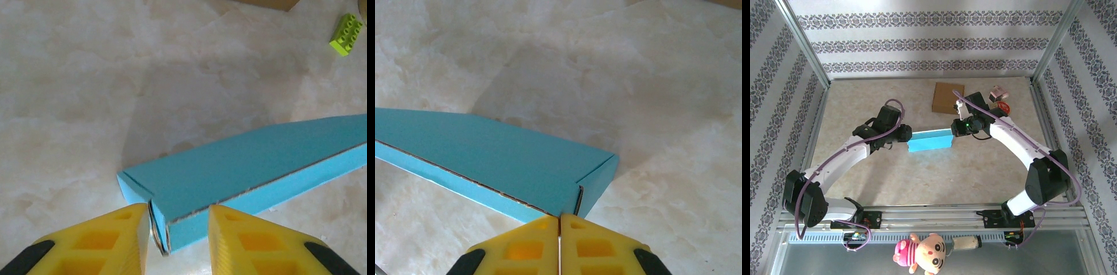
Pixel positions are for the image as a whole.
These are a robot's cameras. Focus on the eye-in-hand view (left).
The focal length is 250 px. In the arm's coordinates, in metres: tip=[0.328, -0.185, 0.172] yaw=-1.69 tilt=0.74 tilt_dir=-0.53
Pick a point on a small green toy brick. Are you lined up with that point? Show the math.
Small green toy brick: at (345, 34)
Where the gripper would land if it went straight down: (178, 216)
Offset right in the picture ≈ 0.304 m
Offset up in the picture ≈ 0.222 m
Picture right, in the arm's axes = (cos(yaw), sin(yaw)) = (cos(-1.69), sin(-1.69)) = (-0.119, -0.993)
Picture up, in the arm's axes = (-sin(yaw), cos(yaw)) = (0.993, -0.119)
Move = offset right * picture right + offset up * picture up = 0.304 * (-0.119, -0.993) + 0.222 * (0.993, -0.119) = (0.184, -0.328) m
Target = tip + move = (0.328, -0.185) + (0.184, -0.328) = (0.512, -0.513) m
Length of the move = sqrt(0.184^2 + (-0.328)^2) = 0.376 m
Lined up (within 0.02 m)? 0.376 >= 0.02, so no
